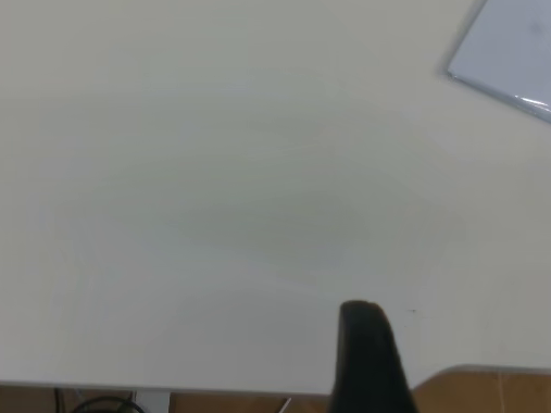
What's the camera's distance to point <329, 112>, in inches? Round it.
About 21 inches
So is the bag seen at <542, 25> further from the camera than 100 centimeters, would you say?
Nope
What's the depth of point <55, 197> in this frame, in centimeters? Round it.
About 51 centimeters
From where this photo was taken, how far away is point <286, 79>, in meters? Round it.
About 0.56 meters
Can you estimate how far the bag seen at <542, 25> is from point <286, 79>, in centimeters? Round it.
About 23 centimeters
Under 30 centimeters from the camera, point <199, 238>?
Nope
